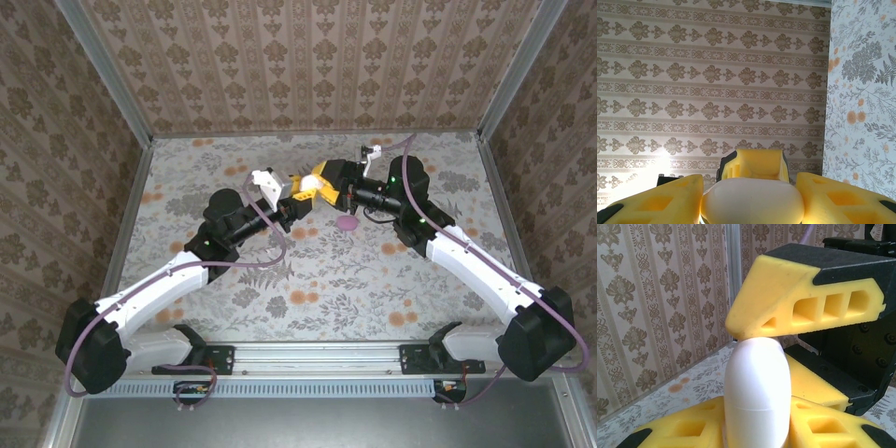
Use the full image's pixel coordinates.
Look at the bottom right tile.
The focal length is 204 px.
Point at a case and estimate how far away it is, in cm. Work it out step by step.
Pixel: (757, 398)
Opposite edges: (723, 396), (790, 396)
Span in pixels = 790 - 723 = 67 px
Actual span ≈ 2.0 cm
Depth = focal length × actual span / span in pixels = 204 × 2.0 / 67 = 6.1 cm
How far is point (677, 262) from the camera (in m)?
0.61
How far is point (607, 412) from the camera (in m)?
0.53
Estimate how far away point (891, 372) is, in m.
0.12
